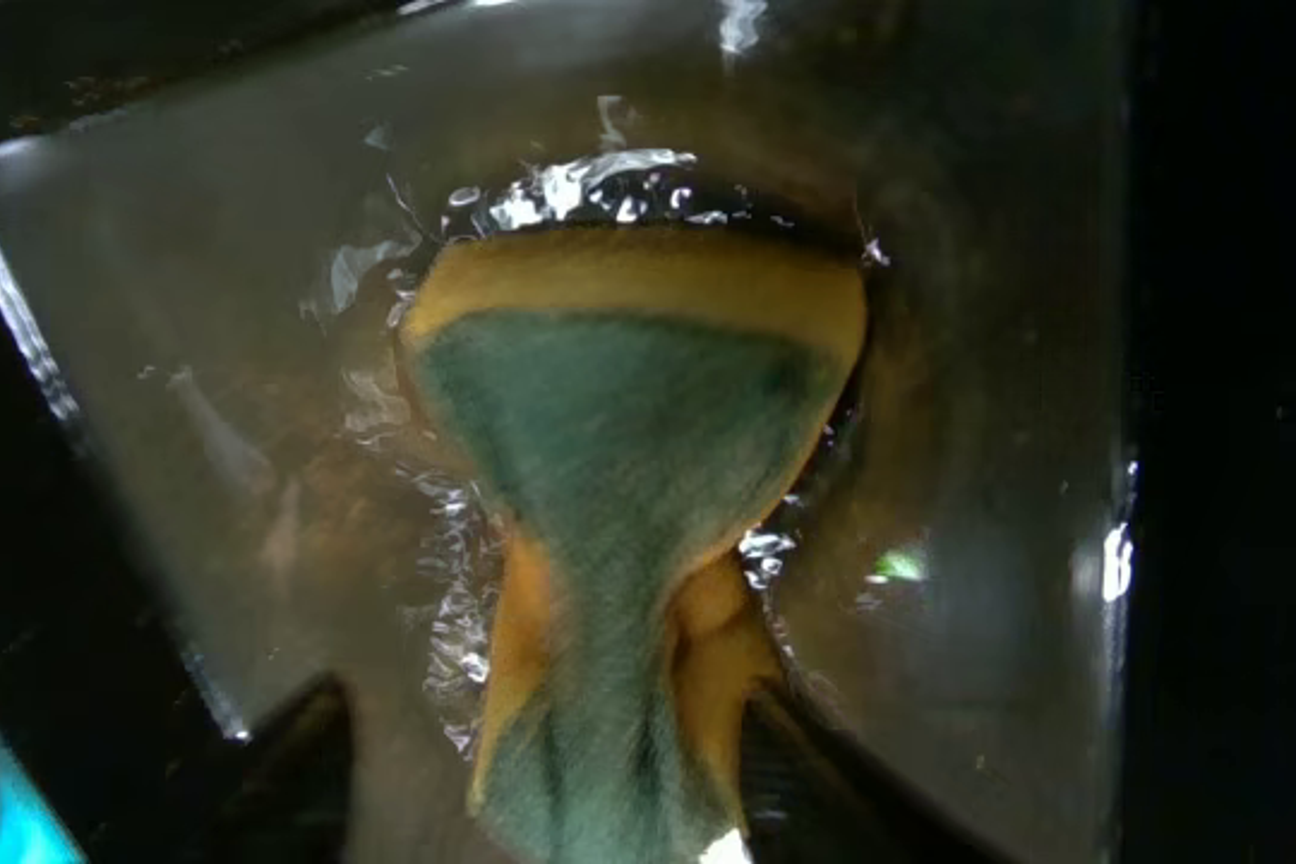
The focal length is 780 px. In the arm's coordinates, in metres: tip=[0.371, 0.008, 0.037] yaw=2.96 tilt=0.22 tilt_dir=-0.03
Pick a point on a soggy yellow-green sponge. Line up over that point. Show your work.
Soggy yellow-green sponge: pixel (620, 457)
Spot straight below the gripper: (554, 670)
Offset right in the image ≈ 0.007 m
Offset up in the image ≈ 0.031 m
Image right, in the arm's axes = (cos(yaw), sin(yaw)) = (cos(2.96), sin(2.96)) = (-0.984, 0.181)
Image up, in the arm's axes = (-sin(yaw), cos(yaw)) = (-0.181, -0.984)
Move = offset right × image right + offset up × image up = 0.007 × (-0.984, 0.181) + 0.031 × (-0.181, -0.984) = (-0.012, -0.029) m
Target = tip + move = (0.371, 0.008) + (-0.012, -0.029) = (0.359, -0.021) m
Distance to move = √((-0.012)² + (-0.029)²) = 0.031 m
Lined up before the move (within 0.02 m)? 0.031 ≥ 0.02, so no
